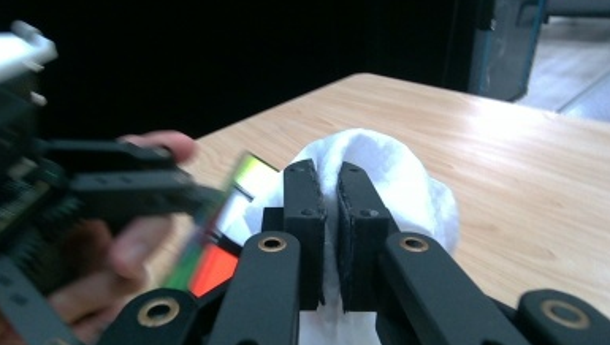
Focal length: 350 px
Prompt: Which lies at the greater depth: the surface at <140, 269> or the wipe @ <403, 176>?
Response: the surface at <140, 269>

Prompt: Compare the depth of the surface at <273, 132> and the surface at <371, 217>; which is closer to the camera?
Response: the surface at <371, 217>

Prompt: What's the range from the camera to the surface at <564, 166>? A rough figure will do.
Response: about 343 mm

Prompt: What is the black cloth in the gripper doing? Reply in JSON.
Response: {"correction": "The cloth is white, not black", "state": "held between the gripper's jaws"}

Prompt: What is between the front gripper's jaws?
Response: A white cloth or tissue

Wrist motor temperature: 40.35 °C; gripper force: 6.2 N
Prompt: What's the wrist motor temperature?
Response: The wrist motor temperature is 40.35 °C.

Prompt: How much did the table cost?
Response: I can't tell the table's price from the photo.

